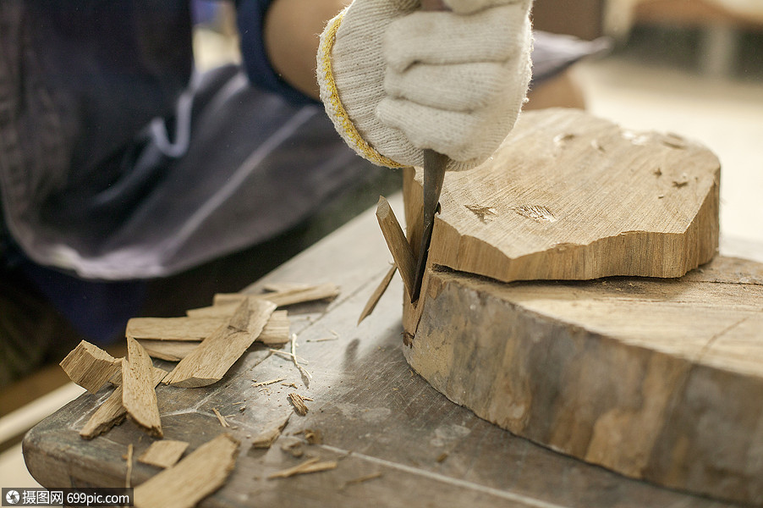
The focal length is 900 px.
the wood chip at (285, 295) measured length ... 3.4 inches
the wood shaving at (304, 468) z-depth ... 17.5 inches
est. length of the wood shaving at (304, 468) ... 1.4 inches
the wood shaving at (304, 468) physical width ... 0.2 inches
which nearer the glove cuff at (336, 101) vs the wood chip at (285, 295) ... the glove cuff
